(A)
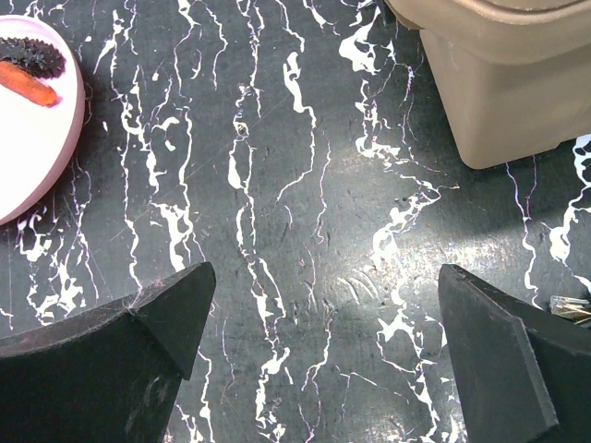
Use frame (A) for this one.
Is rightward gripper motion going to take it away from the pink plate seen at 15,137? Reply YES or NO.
YES

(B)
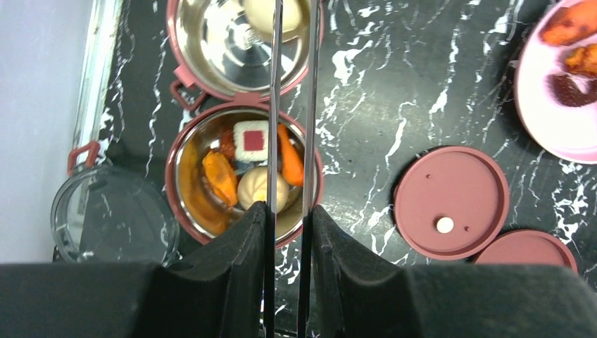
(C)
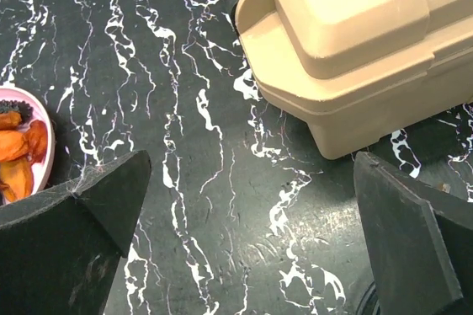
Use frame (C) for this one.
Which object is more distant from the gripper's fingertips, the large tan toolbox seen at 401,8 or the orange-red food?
orange-red food

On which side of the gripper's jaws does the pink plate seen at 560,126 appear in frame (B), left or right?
right

